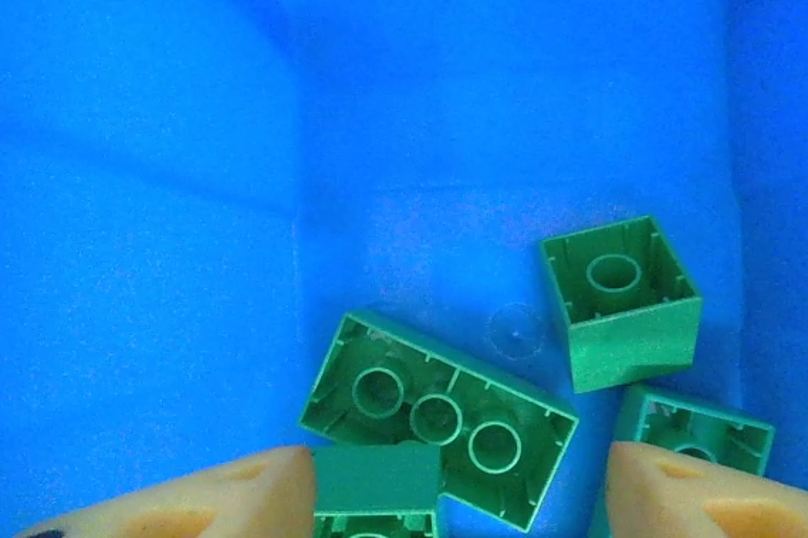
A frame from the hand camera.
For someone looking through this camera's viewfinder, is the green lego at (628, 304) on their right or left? right
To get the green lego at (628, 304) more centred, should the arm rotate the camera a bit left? no
